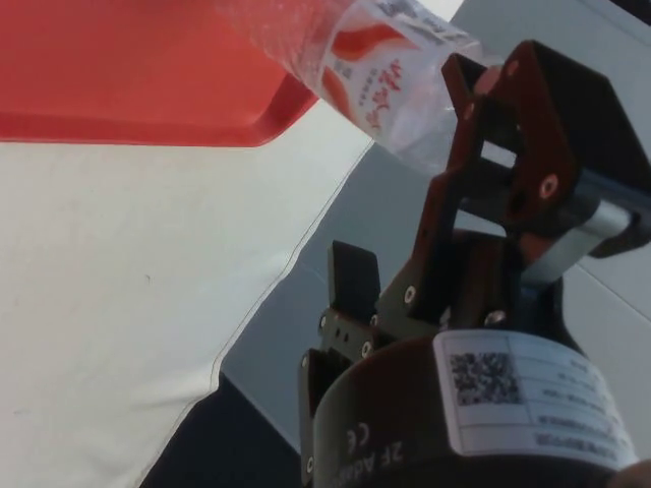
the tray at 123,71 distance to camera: 0.36 m
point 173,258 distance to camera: 0.56 m
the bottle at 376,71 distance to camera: 0.29 m
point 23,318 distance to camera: 0.46 m
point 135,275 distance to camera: 0.53 m
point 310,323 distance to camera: 1.41 m
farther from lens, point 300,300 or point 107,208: point 300,300
